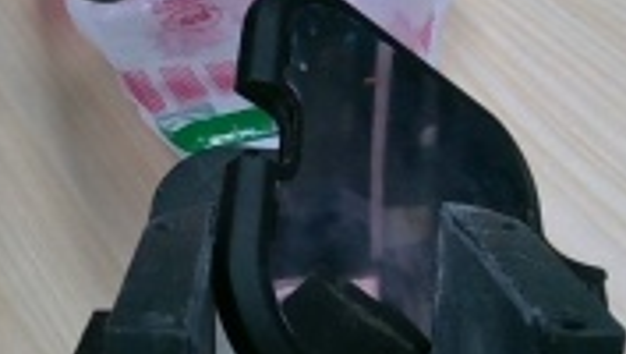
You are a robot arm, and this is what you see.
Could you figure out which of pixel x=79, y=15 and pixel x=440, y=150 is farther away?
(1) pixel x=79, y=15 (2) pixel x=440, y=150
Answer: 1
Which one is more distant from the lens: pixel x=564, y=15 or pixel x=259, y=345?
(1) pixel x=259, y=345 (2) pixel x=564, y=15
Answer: 2
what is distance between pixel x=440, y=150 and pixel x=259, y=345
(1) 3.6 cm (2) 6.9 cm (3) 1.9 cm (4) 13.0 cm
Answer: 2
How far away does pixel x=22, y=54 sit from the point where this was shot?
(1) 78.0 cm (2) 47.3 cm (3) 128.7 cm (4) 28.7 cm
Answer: 4
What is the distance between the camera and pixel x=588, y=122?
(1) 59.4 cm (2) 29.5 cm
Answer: 2
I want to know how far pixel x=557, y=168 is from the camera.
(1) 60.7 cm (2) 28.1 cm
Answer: 2
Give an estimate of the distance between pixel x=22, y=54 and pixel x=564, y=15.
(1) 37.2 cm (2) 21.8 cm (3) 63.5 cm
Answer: 2
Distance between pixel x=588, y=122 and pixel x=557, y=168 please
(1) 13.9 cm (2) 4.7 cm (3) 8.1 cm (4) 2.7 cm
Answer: 4
